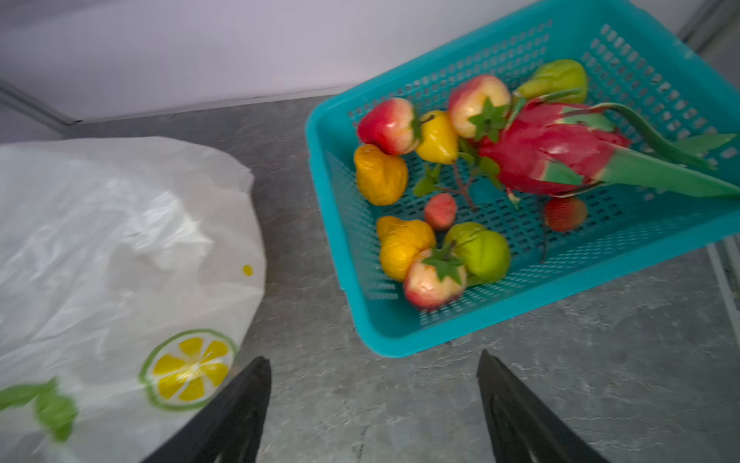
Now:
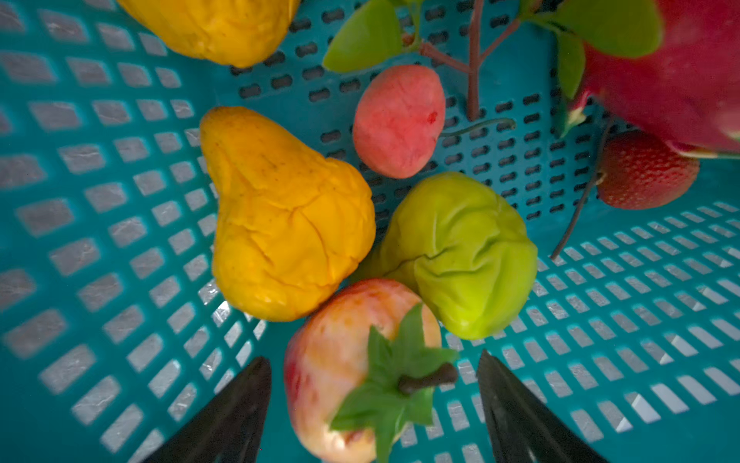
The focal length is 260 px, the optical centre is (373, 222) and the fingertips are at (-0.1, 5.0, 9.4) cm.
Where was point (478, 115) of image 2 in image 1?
[477, 209]
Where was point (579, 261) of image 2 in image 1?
[557, 262]
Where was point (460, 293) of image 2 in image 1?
[468, 248]
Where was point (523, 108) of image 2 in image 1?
[497, 204]
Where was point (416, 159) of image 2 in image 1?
[446, 216]
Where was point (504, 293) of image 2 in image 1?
[487, 247]
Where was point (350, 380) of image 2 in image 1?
[426, 257]
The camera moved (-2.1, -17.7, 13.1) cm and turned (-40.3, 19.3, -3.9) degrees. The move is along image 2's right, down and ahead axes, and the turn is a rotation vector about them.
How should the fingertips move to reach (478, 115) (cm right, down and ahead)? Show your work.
Match in image 1: (477, 209)
Lens distortion: small
Without the rotation = (477, 209) rotated by (40.3, -19.3, 3.9) degrees = (407, -4)
Shift in y = -4 − 115 = -119 px
Pixels from centre = -4 − 222 = -226 px
Depth = (focal length × move down − pixels from centre × move ahead) / shift = (260 × (-17.7) − (-226) × 13.1) / (-119) = (-4602 − (-2960.6)) / (-119) = -1641.4 / (-119) = 13.8 cm
Right of the camera ≈ 5.6 cm
Down from the camera ≈ -5.3 cm
Offset = (right, down, depth) − fingertips = (5.6, -5.3, 13.8) − (-0.1, 5.0, 9.4) = (5.7, -10.3, 4.4) cm
Would closing now pinch that exact spot? no
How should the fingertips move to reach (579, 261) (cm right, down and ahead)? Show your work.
Match in image 1: (557, 262)
Lens distortion: small
Without the rotation = (557, 262) rotated by (40.3, -19.3, 3.9) degrees = (463, 81)
Shift in y = 81 − 261 = -180 px
Pixels from centre = 81 − 222 = -141 px
Depth = (focal length × move down − pixels from centre × move ahead) / shift = (260 × (-17.7) − (-141) × 13.1) / (-180) = (-4602 − (-1847.1)) / (-180) = -2754.9 / (-180) = 15.3 cm
Right of the camera = (x − centre x) × depth / focal length = (579 − 373) × 15.3 / 260 = 12.1 cm
Down from the camera = (y − centre y) × depth / focal length = (261 − 222) × 15.3 / 260 = 2.3 cm
Offset = (right, down, depth) − fingertips = (12.1, 2.3, 15.3) − (-0.1, 5.0, 9.4) = (12.2, -2.7, 5.9) cm
Would closing now pinch that exact spot? no
